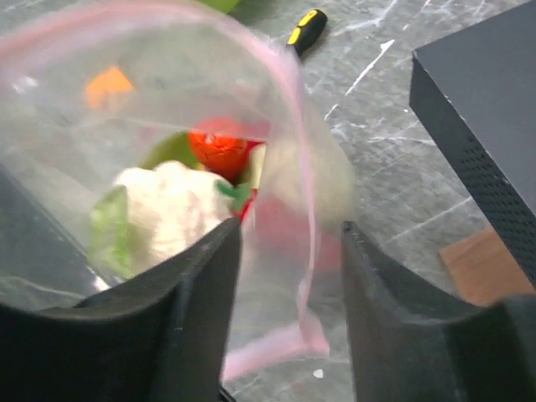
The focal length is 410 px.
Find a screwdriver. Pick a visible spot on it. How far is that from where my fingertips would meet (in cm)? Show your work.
Where the fingertips would meet: pixel (289, 227), depth ≈ 14.9 cm
Screwdriver: pixel (307, 33), depth ≈ 48.8 cm
Ahead = object depth - fingertip depth = 48.8 - 14.9 = 33.9 cm
Right of the fingertips ≈ 0.9 cm
Down from the fingertips ≈ -19.2 cm
Distance = √(ahead² + right² + down²) = √(33.9² + 0.9² + (-19.2)²) = 39.0 cm
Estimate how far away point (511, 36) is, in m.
0.200
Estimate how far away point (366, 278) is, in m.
0.091
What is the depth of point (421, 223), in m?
0.443
